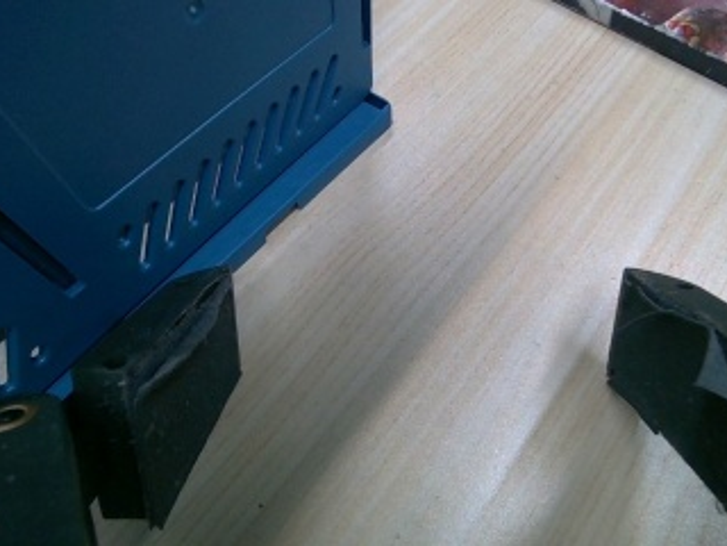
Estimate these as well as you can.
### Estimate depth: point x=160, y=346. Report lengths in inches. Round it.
It's 3 inches away.

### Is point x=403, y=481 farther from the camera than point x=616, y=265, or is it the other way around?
I think point x=616, y=265.

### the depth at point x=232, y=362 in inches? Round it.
It's about 4 inches away.

